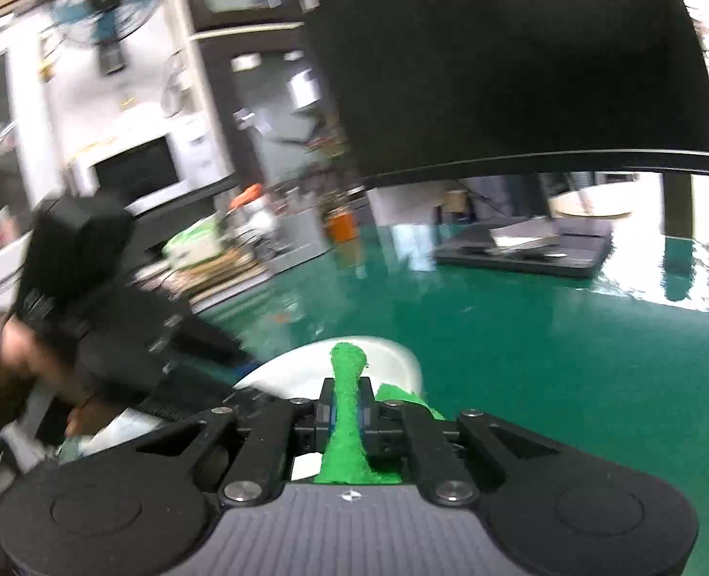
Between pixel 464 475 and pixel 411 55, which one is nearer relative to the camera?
pixel 464 475

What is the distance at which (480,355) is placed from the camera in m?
0.265

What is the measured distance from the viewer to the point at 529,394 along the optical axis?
0.209 m

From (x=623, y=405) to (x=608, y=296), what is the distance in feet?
0.486

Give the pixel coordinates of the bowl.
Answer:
(390, 356)

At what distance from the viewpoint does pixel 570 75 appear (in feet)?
0.855

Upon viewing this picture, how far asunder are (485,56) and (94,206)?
15.35 inches

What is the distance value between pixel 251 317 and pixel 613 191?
91.9 cm

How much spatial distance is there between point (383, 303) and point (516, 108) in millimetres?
269

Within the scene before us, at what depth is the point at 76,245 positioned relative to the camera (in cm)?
12.9

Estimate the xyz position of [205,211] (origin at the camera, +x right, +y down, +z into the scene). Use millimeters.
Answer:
(-537, -279, 1206)

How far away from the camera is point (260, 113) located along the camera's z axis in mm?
1226

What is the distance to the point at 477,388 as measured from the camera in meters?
0.231

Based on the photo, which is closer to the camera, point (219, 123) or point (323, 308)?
point (323, 308)

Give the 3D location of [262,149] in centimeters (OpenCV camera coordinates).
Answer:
(-34.1, -52.2, 124.7)

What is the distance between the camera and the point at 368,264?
1.807ft

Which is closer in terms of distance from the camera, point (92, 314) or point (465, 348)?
point (92, 314)

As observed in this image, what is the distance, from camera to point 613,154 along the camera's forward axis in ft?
0.878

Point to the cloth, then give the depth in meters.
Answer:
[347,366], 0.140 meters
